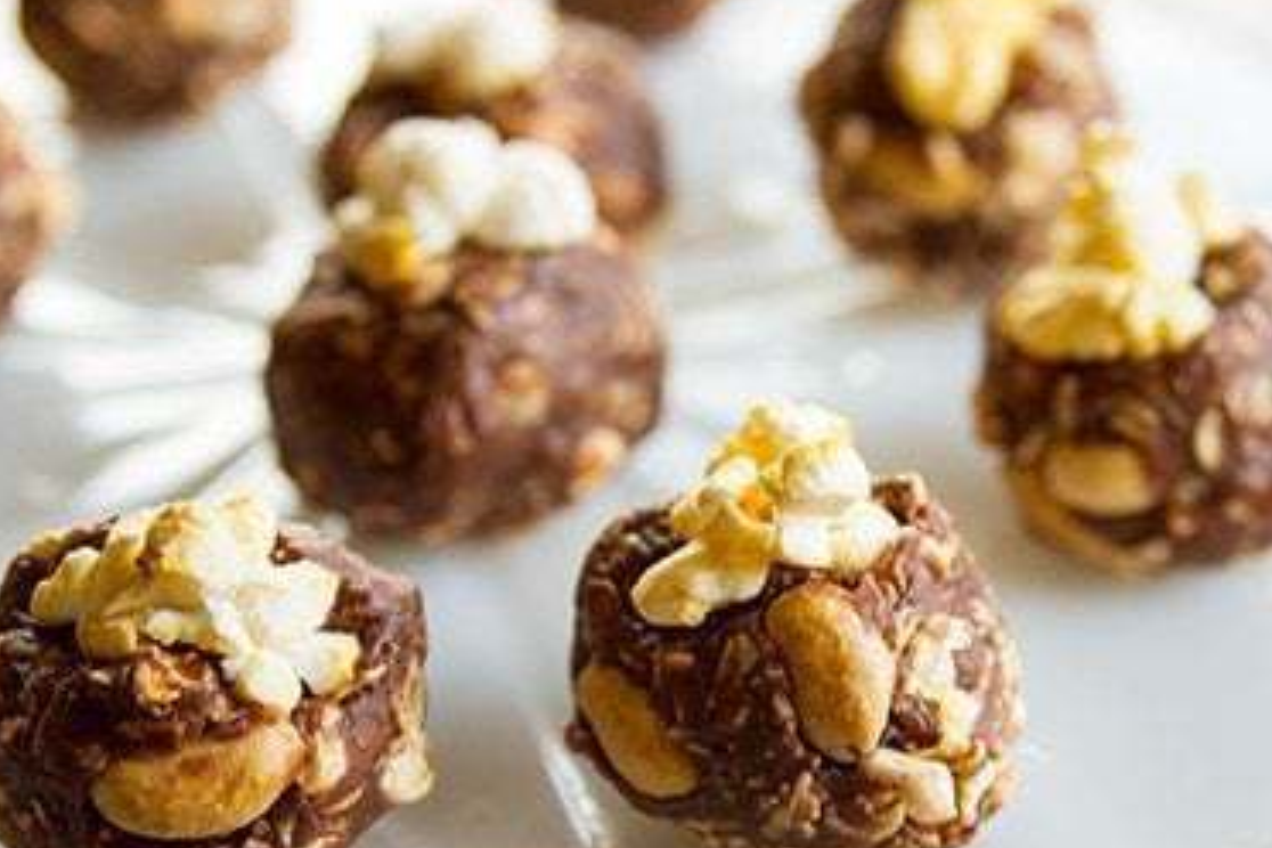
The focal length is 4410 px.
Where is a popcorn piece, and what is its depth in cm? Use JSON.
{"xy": [206, 600], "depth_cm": 34.1}
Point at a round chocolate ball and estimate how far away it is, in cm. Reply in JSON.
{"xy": [189, 747], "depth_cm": 33.7}
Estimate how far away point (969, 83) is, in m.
0.417
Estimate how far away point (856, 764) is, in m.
0.343
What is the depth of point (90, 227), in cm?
44.2
